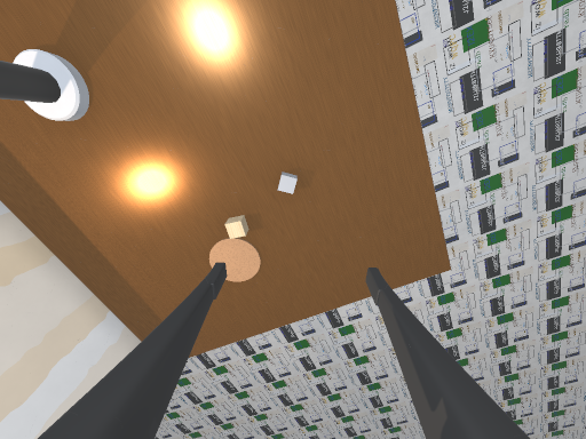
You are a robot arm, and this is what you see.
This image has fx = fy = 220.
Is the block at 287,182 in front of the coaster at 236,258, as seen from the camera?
yes
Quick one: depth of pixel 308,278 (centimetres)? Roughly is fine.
47 cm
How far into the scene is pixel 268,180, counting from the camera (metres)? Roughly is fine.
0.39 m
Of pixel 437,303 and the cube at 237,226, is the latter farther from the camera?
no
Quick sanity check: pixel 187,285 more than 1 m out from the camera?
no
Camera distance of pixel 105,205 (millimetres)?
409 mm
